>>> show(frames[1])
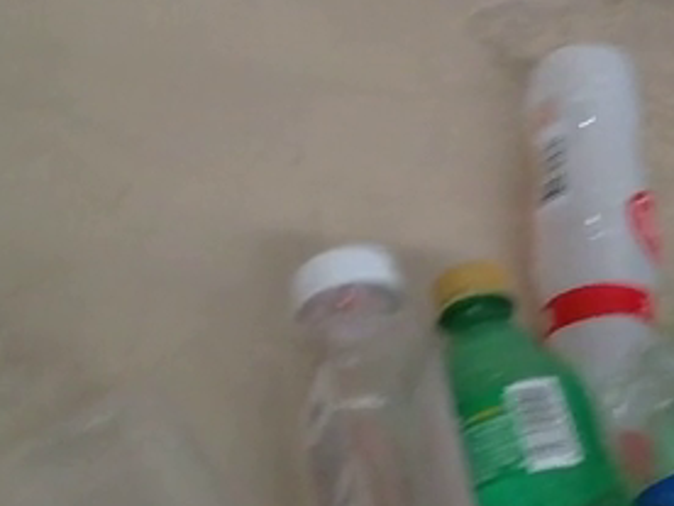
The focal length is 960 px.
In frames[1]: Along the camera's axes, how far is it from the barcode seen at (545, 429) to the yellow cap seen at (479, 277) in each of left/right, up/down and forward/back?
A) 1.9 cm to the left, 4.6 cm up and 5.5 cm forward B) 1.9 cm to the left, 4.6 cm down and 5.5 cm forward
A
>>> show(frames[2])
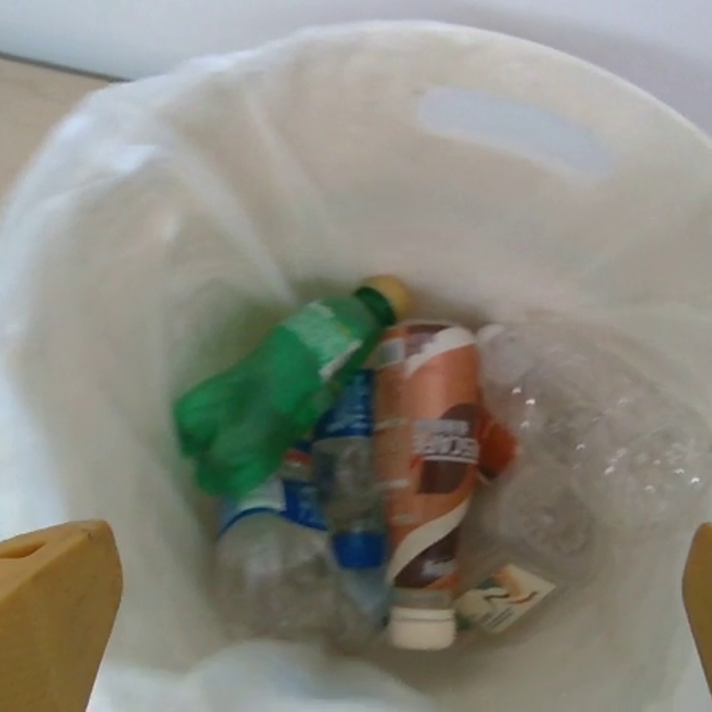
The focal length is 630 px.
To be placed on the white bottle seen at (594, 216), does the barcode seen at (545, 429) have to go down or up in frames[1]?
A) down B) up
B
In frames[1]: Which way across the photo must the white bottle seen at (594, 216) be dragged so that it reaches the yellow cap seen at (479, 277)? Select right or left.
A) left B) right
A
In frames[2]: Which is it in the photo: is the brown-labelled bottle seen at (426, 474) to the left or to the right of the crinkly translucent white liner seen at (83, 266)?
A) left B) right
B
